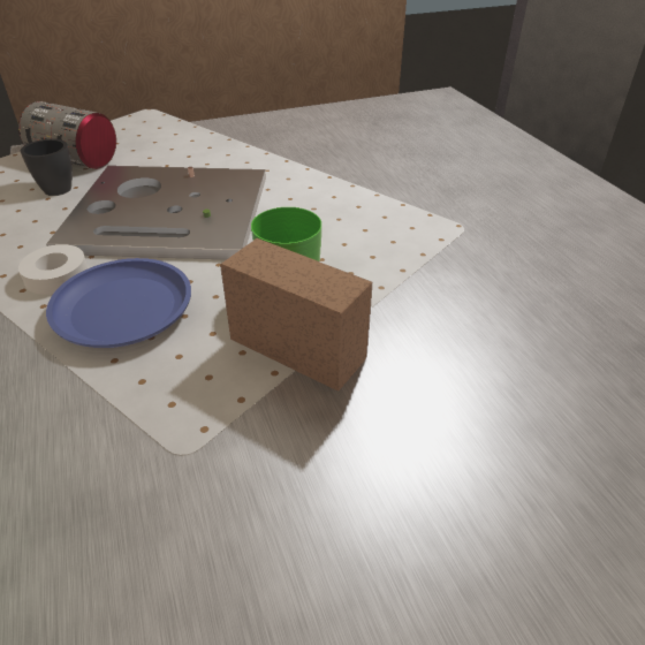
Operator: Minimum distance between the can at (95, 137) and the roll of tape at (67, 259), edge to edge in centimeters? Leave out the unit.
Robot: 20.0
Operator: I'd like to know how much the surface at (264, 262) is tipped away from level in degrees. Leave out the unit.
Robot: 0
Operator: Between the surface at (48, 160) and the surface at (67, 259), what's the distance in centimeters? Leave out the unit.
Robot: 17.4
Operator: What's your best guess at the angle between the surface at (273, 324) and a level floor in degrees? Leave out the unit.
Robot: 90
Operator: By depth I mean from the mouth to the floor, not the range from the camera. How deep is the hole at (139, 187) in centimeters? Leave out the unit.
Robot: 1.1
